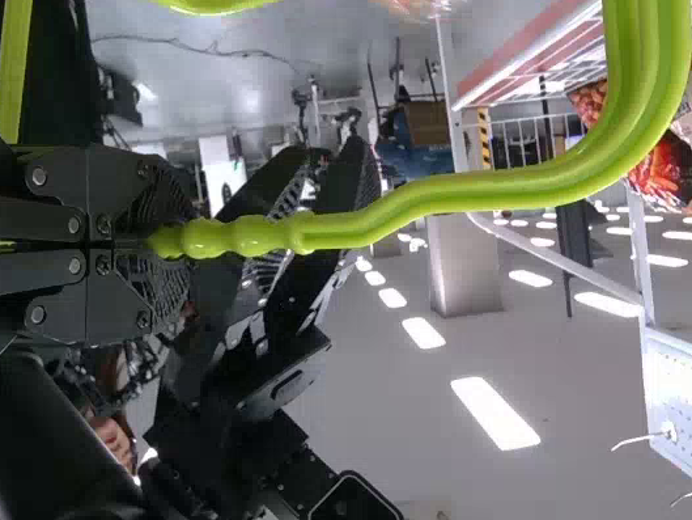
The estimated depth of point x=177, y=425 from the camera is 259 millimeters.
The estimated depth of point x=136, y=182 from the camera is 165 millimeters.
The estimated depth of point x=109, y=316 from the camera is 159 millimeters.
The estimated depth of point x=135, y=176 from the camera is 165 millimeters.
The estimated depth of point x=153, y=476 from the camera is 260 millimeters.
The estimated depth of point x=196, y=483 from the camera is 252 millimeters.
